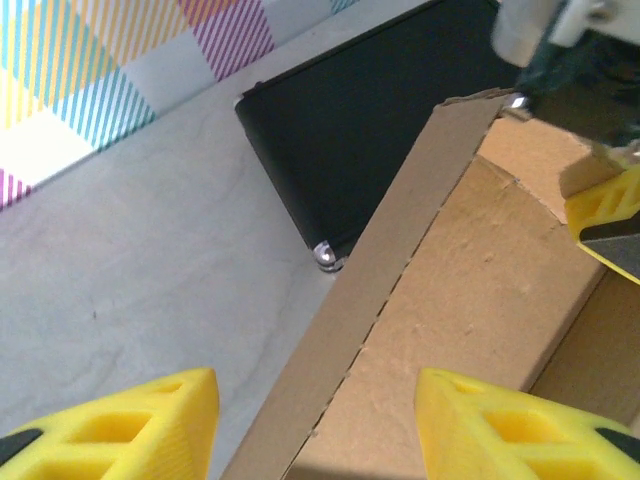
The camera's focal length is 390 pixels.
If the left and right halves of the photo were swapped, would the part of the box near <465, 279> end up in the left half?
yes

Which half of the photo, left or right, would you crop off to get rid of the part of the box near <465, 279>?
right

